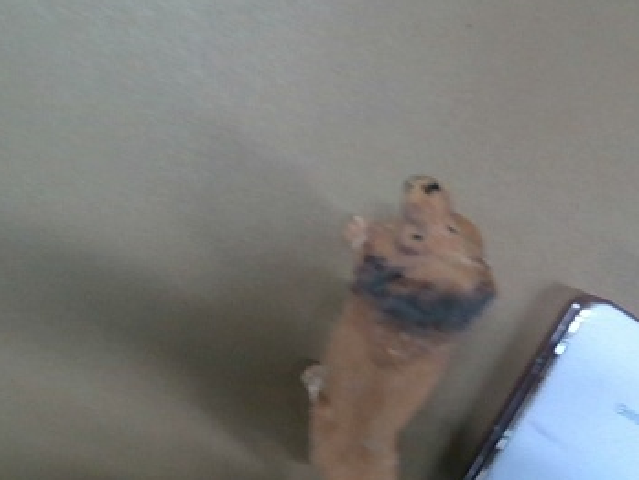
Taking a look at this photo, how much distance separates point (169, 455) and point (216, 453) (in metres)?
0.015

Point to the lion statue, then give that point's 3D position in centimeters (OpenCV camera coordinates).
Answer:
[396, 352], at (2.0, 2.8, 17.8)

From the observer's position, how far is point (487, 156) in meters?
0.229

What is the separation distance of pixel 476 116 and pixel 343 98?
4.4 cm

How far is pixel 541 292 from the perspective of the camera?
23.6 centimetres

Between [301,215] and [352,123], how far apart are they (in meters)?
0.033

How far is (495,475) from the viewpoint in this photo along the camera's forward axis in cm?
23.0

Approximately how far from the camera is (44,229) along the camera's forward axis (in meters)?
0.221

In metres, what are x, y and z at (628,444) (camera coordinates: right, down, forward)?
(0.105, 0.070, 0.230)

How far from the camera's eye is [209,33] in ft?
0.714

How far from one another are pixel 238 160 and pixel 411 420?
0.338ft

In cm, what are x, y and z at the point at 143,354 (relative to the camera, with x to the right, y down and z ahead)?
(-5.4, 3.6, 22.8)

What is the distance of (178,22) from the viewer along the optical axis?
0.217 m

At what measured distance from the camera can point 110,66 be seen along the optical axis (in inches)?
8.53

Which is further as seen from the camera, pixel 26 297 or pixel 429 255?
pixel 26 297

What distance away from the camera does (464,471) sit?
0.241m

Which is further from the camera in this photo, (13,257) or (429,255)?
(13,257)
